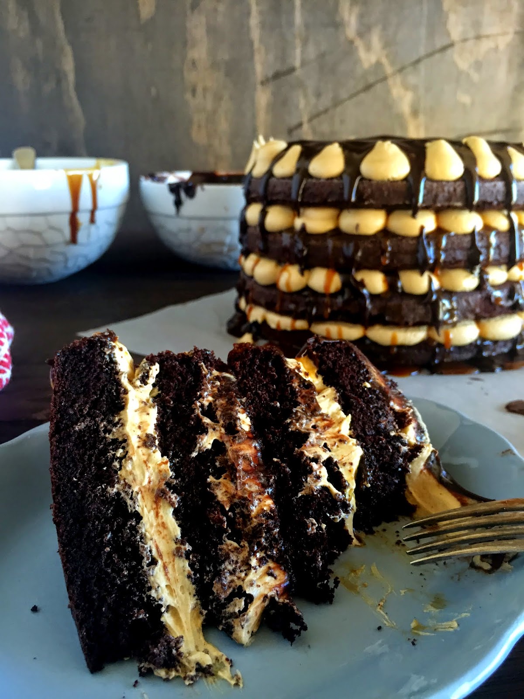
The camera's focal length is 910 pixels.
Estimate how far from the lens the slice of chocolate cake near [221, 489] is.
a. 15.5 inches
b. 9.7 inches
b.
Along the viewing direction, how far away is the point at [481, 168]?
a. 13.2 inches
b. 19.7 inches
a.
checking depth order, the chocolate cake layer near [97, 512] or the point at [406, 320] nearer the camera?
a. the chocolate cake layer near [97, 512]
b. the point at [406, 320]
a.
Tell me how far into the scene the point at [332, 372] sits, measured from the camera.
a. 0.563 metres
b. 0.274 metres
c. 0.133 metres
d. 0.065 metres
b.
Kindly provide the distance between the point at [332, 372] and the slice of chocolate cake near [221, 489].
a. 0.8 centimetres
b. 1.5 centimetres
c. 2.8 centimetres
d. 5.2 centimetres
d.
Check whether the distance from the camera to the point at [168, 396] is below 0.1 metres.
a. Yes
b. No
b.
